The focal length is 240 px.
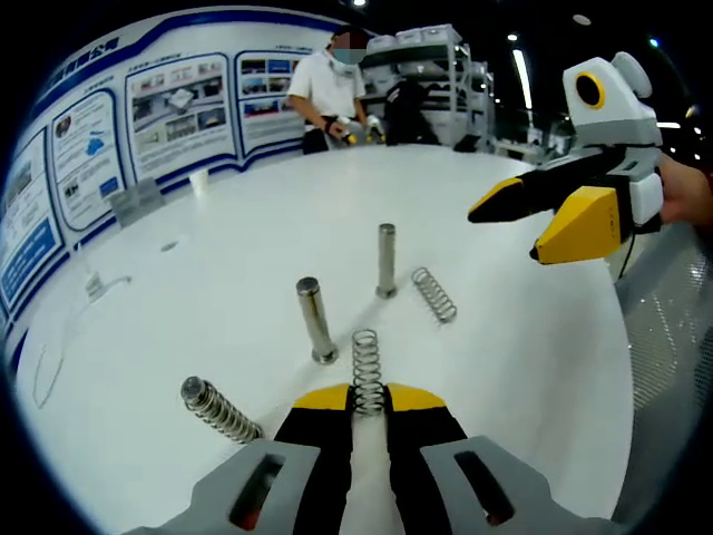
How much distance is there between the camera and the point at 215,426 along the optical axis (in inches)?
2.77

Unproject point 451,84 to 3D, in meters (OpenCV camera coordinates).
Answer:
(0.759, -1.610, 1.425)

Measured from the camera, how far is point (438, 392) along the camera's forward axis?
0.116 meters

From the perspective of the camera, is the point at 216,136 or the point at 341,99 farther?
the point at 216,136

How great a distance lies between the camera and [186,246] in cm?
30.1

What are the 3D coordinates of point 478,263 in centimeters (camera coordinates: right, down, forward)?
(11.7, -1.0, 21.8)

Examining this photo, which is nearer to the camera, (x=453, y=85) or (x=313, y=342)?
(x=313, y=342)

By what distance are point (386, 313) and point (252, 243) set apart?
0.208 meters

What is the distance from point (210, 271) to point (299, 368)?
0.181 metres

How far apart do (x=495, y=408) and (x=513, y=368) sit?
0.033 m

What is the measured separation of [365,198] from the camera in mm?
397

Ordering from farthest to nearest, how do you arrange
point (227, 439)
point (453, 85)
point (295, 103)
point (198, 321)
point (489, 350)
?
point (453, 85) → point (295, 103) → point (198, 321) → point (489, 350) → point (227, 439)

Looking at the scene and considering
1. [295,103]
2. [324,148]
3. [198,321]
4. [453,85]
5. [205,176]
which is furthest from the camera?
[453,85]

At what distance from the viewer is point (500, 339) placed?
0.462 feet

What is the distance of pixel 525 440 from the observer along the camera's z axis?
80 mm

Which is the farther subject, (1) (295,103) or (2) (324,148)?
(2) (324,148)

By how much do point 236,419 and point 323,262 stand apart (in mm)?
172

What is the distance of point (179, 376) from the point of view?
0.122m

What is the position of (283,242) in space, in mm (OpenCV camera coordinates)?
(-97, -38, 278)

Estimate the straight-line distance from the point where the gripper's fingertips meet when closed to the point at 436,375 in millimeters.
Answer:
42

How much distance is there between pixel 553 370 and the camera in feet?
0.363

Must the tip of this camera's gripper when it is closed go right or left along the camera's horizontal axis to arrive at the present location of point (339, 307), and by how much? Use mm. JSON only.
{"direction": "left", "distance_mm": 22}

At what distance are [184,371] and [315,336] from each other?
0.112 meters

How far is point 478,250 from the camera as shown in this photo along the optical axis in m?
0.240

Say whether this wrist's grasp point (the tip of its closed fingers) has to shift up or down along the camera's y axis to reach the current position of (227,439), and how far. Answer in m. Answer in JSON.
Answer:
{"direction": "down", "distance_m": 0.035}

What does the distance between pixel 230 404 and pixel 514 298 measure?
0.213 metres

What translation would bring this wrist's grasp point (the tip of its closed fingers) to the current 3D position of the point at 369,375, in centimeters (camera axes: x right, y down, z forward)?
(0.0, 0.0, 1.2)
